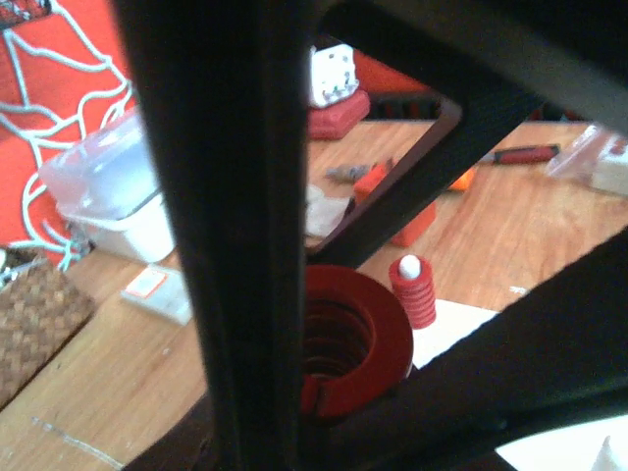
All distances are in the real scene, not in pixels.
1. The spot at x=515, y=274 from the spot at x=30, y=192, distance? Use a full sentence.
The distance from the spot at x=515, y=274 to the spot at x=30, y=192 is 0.588 m.
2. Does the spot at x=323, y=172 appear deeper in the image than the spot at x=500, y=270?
Yep.
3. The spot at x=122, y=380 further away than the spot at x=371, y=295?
Yep.
